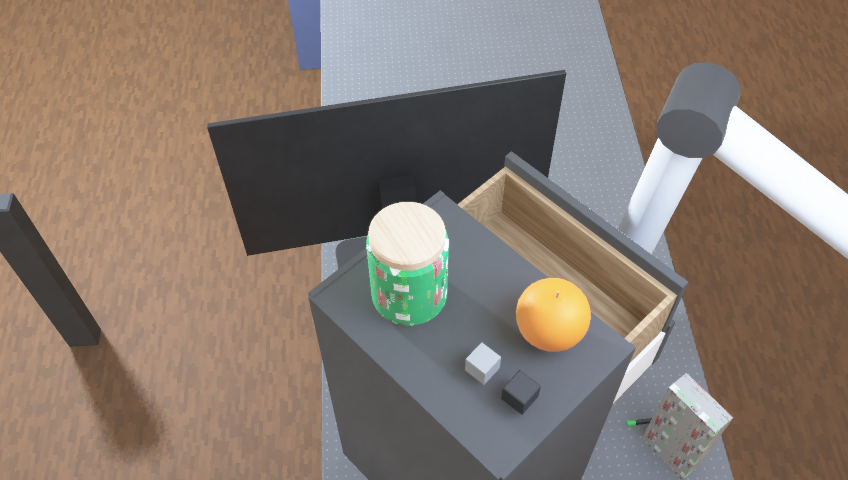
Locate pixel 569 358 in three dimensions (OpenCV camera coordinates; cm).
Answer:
(15.8, 12.9, 94.0)

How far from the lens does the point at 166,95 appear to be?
9.680 ft

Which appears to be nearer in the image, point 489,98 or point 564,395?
point 564,395

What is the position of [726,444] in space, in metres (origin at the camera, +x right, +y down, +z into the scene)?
(0.780, 0.527, 2.225)

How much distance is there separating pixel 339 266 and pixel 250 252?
197 millimetres

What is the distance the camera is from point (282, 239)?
1.425m

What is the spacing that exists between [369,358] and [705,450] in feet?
1.965

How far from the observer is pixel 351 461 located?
137.4 centimetres

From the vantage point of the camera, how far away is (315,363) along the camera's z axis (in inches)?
93.11

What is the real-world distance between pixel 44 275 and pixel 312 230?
1010 mm

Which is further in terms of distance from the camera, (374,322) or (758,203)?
(758,203)

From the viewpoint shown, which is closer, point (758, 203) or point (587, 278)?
point (587, 278)

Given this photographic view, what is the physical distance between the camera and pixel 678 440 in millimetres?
1297

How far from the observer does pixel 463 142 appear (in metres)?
1.317

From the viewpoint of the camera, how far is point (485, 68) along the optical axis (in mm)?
1883

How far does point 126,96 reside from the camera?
9.675 feet

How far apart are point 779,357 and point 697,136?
1578mm
